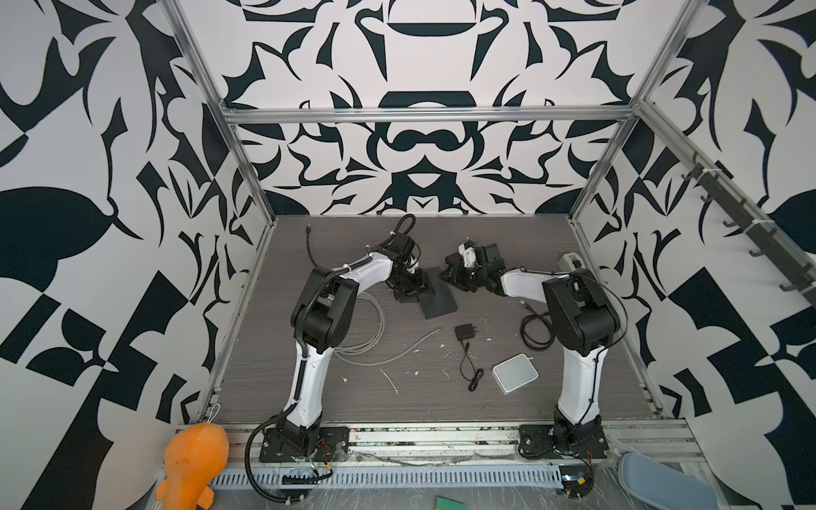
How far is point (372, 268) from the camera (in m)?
0.682
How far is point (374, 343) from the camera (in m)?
0.908
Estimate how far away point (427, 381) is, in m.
0.860
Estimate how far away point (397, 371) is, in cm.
87.0
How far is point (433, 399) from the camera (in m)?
0.825
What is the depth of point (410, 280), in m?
0.892
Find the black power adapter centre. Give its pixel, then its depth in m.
(464, 332), 0.923 m
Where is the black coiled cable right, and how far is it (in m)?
(536, 347), 0.907 m
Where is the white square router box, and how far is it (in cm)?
(517, 371), 85.8 cm
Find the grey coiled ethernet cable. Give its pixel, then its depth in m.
(372, 355), 0.899 m
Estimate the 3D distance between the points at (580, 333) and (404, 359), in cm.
49.1
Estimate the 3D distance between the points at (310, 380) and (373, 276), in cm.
23.5
